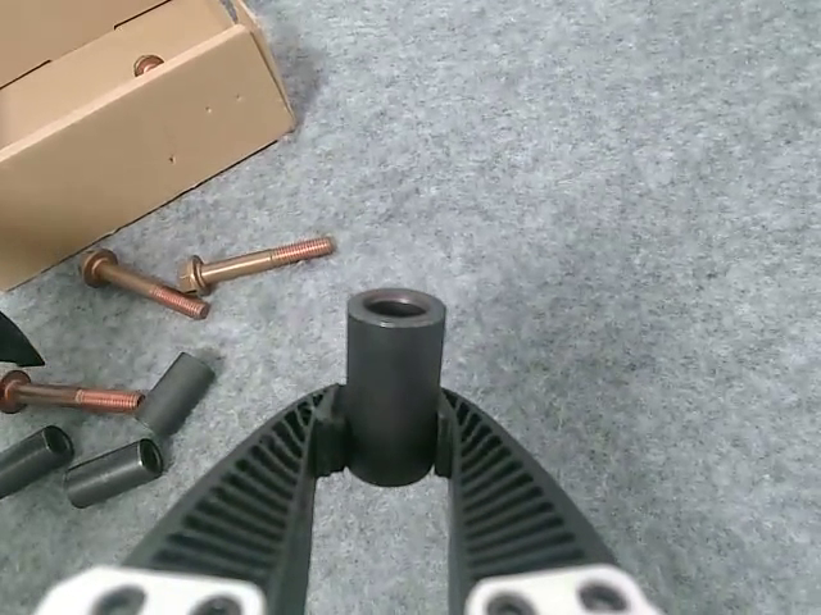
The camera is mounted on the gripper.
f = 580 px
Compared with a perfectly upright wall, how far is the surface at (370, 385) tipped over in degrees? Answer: 44
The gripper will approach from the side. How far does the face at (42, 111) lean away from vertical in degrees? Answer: 89
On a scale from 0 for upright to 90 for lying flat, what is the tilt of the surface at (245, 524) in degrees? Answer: 47
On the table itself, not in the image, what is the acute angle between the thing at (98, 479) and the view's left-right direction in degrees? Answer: 21
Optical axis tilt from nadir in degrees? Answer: 30
